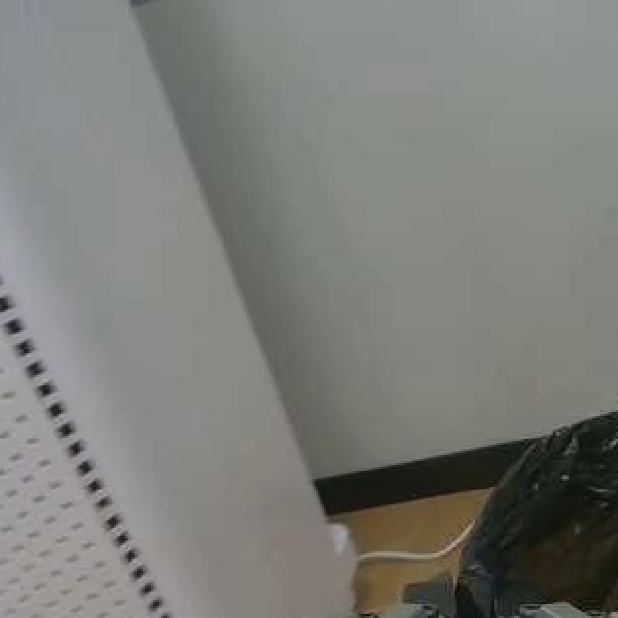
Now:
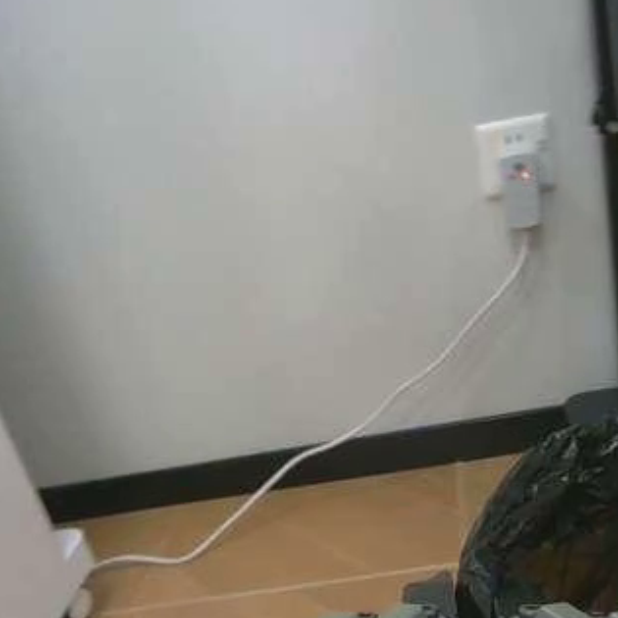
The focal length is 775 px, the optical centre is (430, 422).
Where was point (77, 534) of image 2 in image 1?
[343, 529]
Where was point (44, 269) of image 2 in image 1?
[291, 265]
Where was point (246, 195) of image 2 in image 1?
[499, 173]
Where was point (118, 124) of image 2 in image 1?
[371, 110]
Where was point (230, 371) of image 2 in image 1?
[475, 361]
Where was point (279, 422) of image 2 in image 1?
[523, 413]
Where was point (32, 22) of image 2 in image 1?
[290, 14]
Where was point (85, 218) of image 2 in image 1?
[334, 210]
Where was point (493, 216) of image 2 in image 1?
out of view
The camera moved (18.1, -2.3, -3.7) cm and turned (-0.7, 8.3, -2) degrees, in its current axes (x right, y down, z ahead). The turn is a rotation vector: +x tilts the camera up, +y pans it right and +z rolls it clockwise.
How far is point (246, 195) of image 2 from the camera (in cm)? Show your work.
Same point in image 1: (499, 173)
Lens distortion: small
With the camera's turn undone = (499, 173) rotated by (0.7, -8.3, 2) degrees = (395, 164)
Shift in x = 395 - 246 = 149 px
Pixels from centre = 395 - 430 = -35 px
Depth = (focal length · move right - pixels from centre · move ahead) / shift = (775 · 18.1 - (-35) · (-3.7)) / 149 = (14027.5 - 129.5) / 149 = 13898 / 149 = 93.3 cm
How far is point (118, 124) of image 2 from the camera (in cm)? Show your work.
Same point in image 1: (371, 110)
Lens distortion: small
With the camera's turn undone = (371, 110) rotated by (0.7, -8.3, 2) degrees = (267, 88)
Shift in x = 267 - 118 = 149 px
Pixels from centre = 267 - 430 = -163 px
Depth = (focal length · move right - pixels from centre · move ahead) / shift = (775 · 18.1 - (-163) · (-3.7)) / 149 = (14027.5 - 603.1) / 149 = 13424.4 / 149 = 90.1 cm
